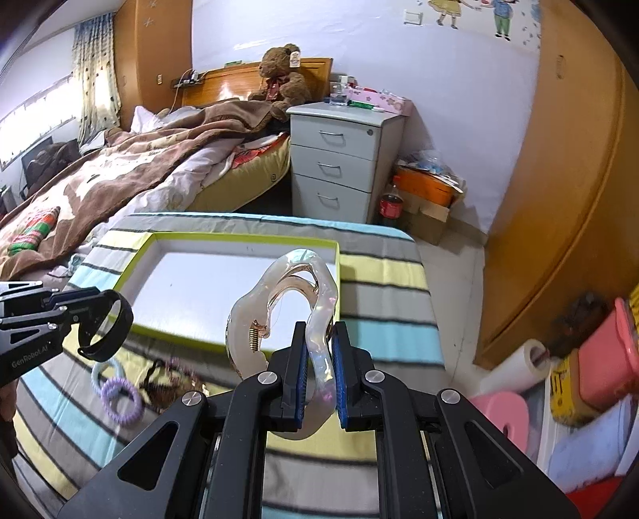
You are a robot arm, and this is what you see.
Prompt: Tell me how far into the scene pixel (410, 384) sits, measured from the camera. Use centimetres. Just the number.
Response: 20.8

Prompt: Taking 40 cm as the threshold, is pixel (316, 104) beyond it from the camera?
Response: yep

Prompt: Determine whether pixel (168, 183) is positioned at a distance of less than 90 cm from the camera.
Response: yep

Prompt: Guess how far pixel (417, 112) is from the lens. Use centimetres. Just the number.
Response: 98.9

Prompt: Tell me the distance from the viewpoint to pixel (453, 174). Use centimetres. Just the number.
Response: 108.3

